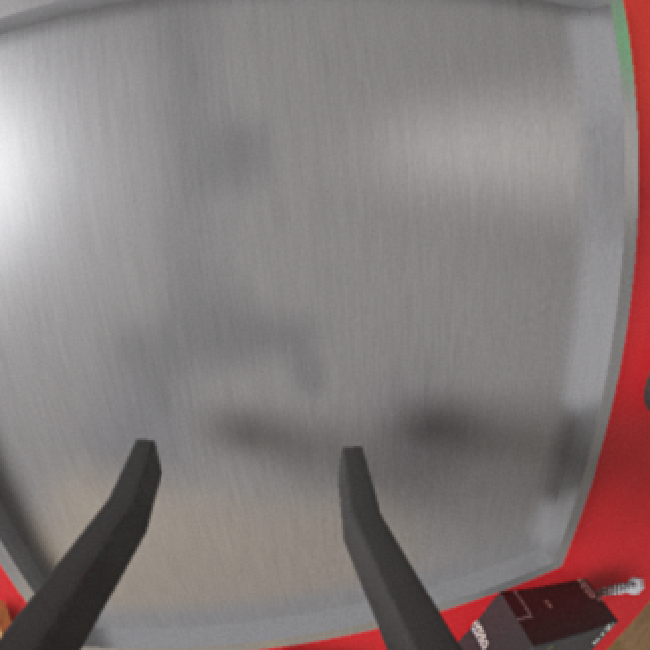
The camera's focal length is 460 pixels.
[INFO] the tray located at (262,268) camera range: 13.2cm
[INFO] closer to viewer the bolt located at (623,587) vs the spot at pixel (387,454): the spot at pixel (387,454)
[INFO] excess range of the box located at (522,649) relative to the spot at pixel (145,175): 7.5cm
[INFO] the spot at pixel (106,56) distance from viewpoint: 10.1cm
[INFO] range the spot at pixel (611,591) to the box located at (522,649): 12.1cm
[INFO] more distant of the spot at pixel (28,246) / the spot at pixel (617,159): the spot at pixel (617,159)
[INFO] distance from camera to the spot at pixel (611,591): 25.4cm
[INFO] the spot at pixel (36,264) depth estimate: 11.7cm
